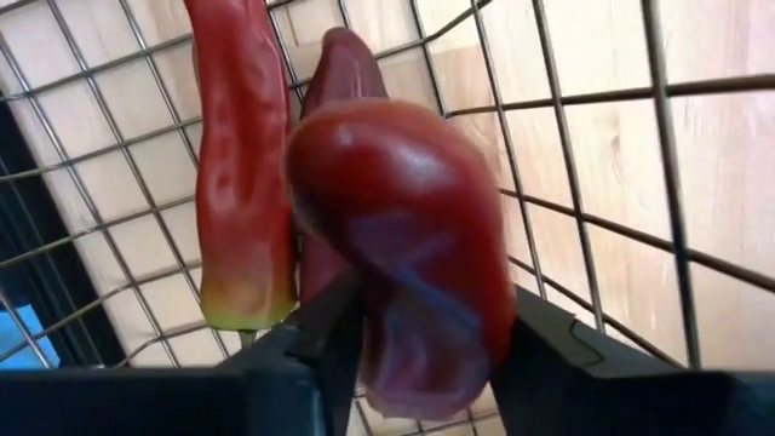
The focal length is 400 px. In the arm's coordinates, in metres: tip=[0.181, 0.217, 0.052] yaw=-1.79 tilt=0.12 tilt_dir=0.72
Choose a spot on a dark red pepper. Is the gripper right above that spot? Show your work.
Dark red pepper: pixel (406, 242)
Going straight down, the gripper lands at: (425, 284)
Error right in the picture ≈ -0.004 m
Error up in the picture ≈ 0.025 m
Picture right, in the arm's axes = (cos(yaw), sin(yaw)) = (cos(-1.79), sin(-1.79)) = (-0.217, -0.976)
Picture up, in the arm's axes = (-sin(yaw), cos(yaw)) = (0.976, -0.217)
Move = error right * picture right + error up * picture up = -0.004 * (-0.217, -0.976) + 0.025 * (0.976, -0.217) = (0.025, -0.002) m
New position = tip + move = (0.181, 0.217) + (0.025, -0.002) = (0.206, 0.215) m
Distance to move = sqrt(0.025^2 + (-0.002)^2) = 0.025 m
Lined up (within 0.02 m)? 0.025 >= 0.02, so no
